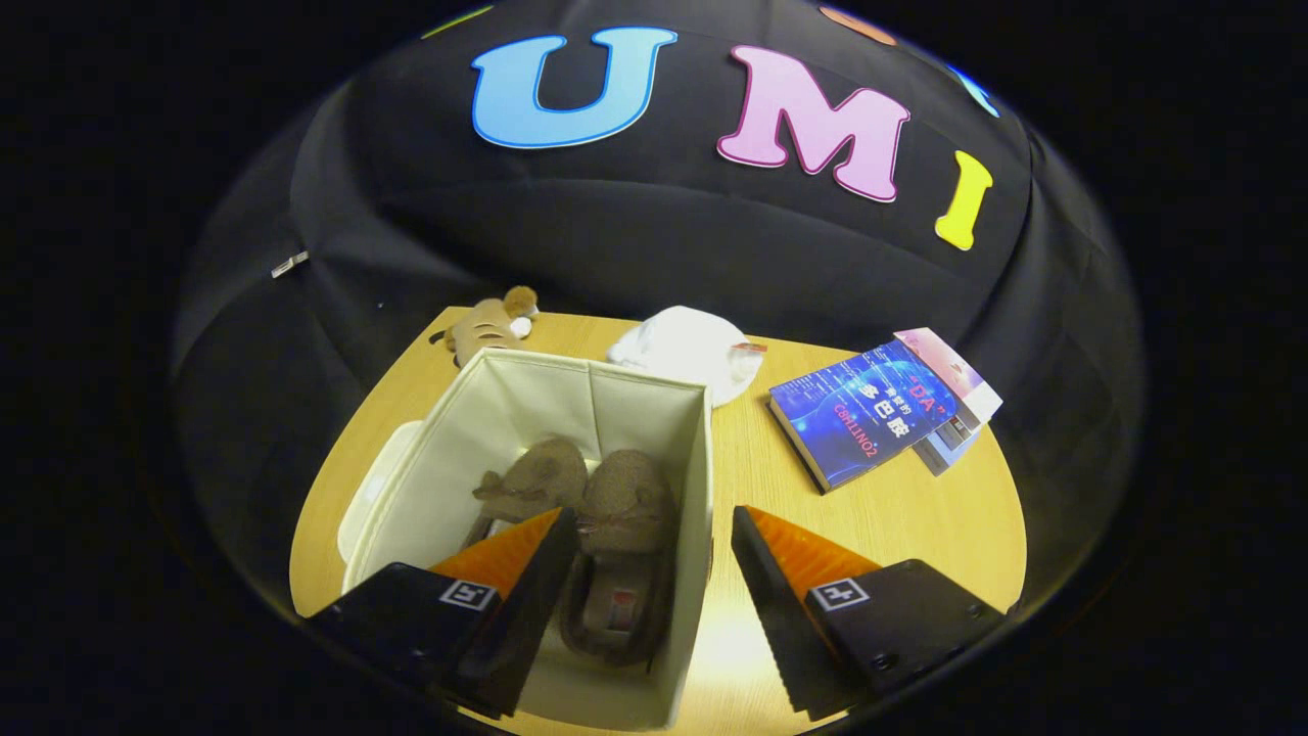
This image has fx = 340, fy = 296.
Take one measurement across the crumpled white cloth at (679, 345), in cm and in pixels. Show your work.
Actual span: about 14.7 cm
Edges: (636, 327), (753, 378)
Apparent span = sqrt((753 - 636)^2 + (378 - 327)^2) = 128 px
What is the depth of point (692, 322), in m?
0.363
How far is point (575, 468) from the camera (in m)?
0.283
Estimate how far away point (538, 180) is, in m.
0.419
